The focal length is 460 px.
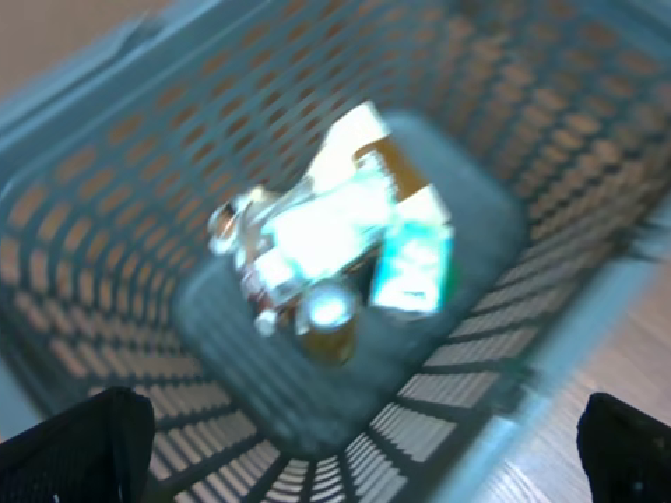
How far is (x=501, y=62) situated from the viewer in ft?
1.28

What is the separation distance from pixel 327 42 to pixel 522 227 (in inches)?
10.89

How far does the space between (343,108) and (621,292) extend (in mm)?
331

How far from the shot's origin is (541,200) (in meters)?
0.46

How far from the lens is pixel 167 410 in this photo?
0.989 feet

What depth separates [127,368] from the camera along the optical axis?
0.992 feet

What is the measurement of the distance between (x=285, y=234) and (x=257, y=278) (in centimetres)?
5.3

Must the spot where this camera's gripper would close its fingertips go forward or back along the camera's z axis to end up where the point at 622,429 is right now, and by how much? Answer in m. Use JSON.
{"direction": "back", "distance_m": 0.017}

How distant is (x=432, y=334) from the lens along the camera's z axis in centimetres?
45.1

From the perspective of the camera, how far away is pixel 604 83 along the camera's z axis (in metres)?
0.33

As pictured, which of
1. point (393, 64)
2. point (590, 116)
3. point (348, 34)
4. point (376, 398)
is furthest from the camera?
point (393, 64)

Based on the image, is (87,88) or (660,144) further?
(660,144)

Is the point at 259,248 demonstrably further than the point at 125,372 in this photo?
Yes

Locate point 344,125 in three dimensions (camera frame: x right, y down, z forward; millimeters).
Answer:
(10, -131, 474)

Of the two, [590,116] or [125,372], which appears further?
[590,116]

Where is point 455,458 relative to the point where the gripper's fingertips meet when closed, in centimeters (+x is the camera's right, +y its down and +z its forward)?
(4.8, 5.7, 10.0)

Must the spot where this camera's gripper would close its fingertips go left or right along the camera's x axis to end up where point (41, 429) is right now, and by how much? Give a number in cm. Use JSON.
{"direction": "left", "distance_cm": 5.1}

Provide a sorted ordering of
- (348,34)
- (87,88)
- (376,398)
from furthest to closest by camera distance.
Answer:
(376,398)
(348,34)
(87,88)

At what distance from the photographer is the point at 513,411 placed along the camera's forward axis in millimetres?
194

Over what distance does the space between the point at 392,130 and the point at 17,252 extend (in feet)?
1.25

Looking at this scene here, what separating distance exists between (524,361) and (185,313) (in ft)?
1.13

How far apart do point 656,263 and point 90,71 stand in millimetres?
313

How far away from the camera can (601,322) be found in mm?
207

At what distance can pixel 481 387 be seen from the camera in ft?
0.79

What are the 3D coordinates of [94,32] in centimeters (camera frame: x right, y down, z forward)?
(-31.0, -28.2, 60.0)

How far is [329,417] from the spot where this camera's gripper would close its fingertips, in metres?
0.36

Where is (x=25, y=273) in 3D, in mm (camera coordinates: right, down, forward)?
(-182, 13, 276)
